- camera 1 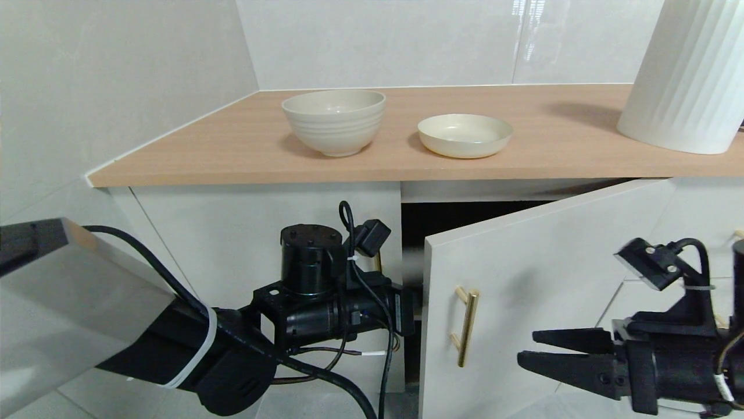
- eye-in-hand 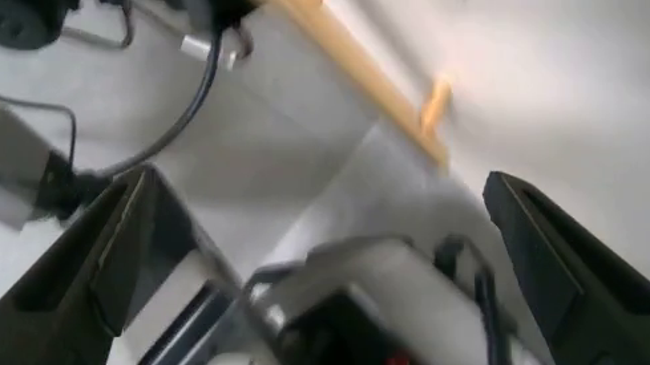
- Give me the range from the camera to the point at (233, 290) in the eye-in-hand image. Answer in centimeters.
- 49.7cm
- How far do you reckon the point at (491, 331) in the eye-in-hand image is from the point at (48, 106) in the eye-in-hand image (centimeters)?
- 71.8cm
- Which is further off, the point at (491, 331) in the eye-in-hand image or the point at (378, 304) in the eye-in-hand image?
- the point at (378, 304) in the eye-in-hand image
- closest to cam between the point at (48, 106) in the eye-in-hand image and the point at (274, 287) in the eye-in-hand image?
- the point at (48, 106) in the eye-in-hand image
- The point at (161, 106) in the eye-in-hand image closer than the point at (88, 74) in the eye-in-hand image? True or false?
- false
